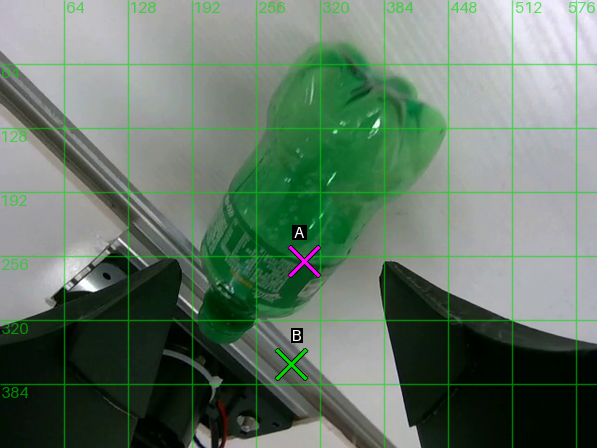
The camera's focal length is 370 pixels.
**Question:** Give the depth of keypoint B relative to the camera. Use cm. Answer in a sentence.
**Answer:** Keypoint B has a depth from the camera of 27.1 centimetres.

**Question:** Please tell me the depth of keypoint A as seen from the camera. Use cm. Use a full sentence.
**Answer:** The camera's distance to keypoint A comes out to 13.9 centimetres.

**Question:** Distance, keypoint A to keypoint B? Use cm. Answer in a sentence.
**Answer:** In the real scene, keypoint A and keypoint B are separated by 16.0 centimetres, point to point.

